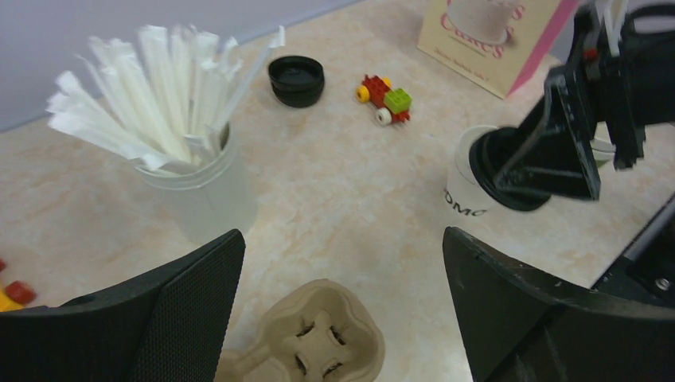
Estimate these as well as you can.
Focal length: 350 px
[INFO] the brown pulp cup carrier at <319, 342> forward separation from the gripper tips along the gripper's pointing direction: 25 mm
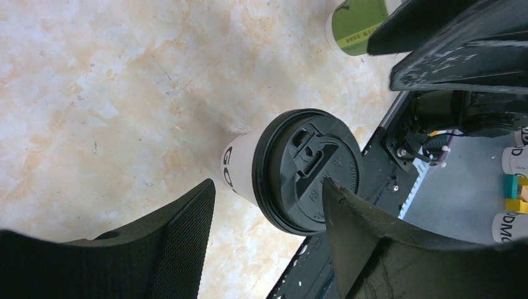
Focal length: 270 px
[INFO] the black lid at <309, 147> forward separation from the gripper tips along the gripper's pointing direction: 32 mm
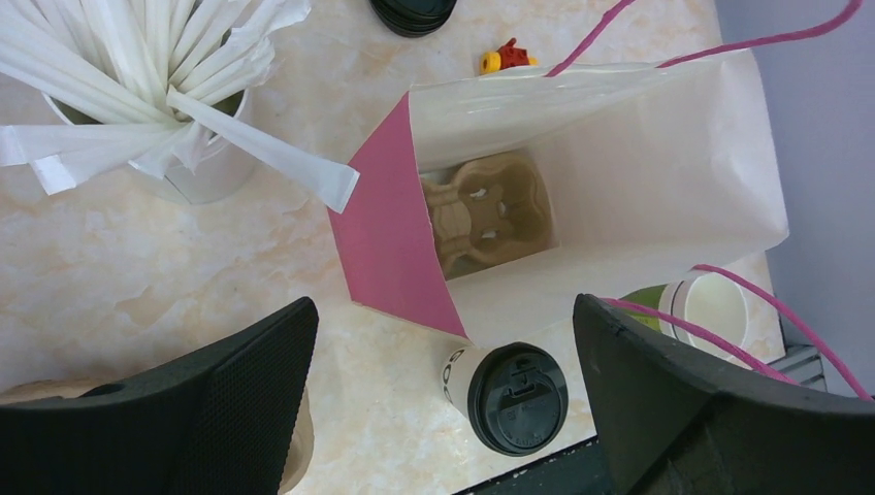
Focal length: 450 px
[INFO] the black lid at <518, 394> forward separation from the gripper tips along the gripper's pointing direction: 59 mm
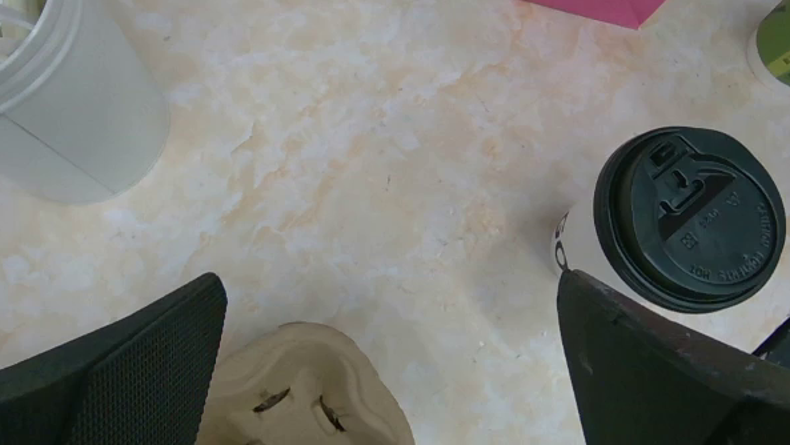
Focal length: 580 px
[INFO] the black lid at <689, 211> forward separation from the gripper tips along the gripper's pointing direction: 88 mm
